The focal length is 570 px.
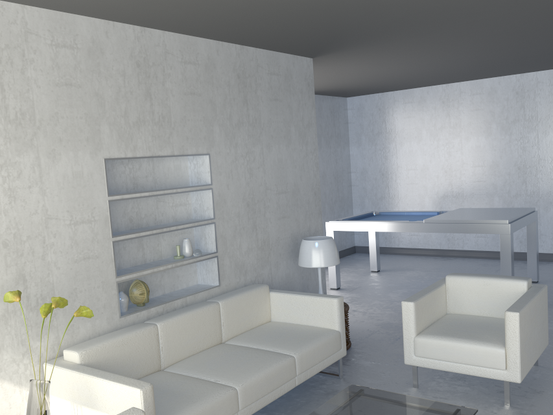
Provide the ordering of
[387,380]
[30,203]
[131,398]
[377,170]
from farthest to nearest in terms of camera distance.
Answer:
[377,170] → [387,380] → [30,203] → [131,398]

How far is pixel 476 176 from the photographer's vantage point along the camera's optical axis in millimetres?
8116

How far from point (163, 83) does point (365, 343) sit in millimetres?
2676

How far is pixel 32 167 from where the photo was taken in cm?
308

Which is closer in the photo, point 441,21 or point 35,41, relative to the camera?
point 35,41

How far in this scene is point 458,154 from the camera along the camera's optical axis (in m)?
8.24

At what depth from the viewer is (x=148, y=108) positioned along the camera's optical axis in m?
3.74

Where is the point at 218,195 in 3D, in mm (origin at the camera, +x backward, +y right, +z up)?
(-4283, -430, 89)

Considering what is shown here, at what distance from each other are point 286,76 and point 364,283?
3121 mm

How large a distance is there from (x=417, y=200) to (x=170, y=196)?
17.5ft

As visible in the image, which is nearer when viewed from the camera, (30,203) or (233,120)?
(30,203)

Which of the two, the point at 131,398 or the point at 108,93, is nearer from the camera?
the point at 131,398

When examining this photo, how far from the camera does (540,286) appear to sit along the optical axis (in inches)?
157

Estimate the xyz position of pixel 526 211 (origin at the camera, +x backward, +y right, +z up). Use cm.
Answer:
(-622, 269, -5)

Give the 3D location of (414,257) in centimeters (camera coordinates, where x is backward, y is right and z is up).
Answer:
(-866, 208, -75)

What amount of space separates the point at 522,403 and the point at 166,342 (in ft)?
7.33

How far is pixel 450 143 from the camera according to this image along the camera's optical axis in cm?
829

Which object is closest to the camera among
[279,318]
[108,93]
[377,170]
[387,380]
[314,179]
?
[108,93]

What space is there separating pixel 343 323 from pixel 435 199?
487 cm

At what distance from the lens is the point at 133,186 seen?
3.90 meters

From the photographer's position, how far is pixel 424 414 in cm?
306

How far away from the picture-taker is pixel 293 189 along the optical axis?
507cm

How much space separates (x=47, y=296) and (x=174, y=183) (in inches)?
53.5
